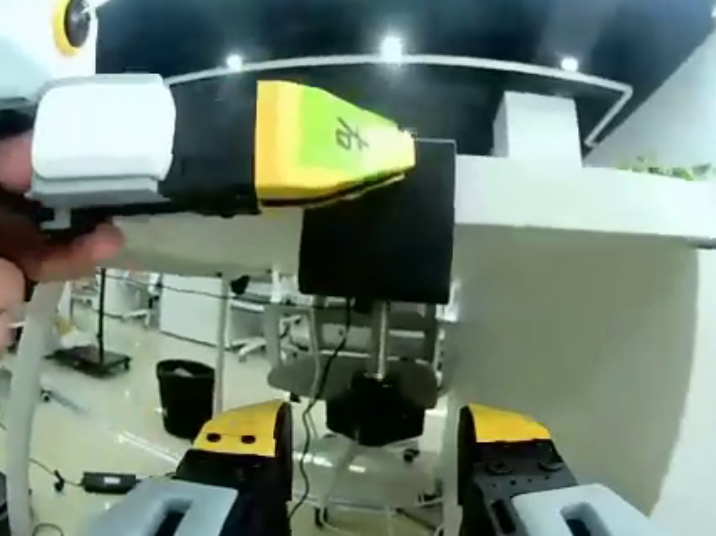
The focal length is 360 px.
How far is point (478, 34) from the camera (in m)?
2.791
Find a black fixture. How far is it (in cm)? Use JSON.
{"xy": [381, 226], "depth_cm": 10.9}
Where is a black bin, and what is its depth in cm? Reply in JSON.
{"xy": [183, 394], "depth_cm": 103.8}
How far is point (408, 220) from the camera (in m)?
0.108
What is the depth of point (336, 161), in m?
0.082
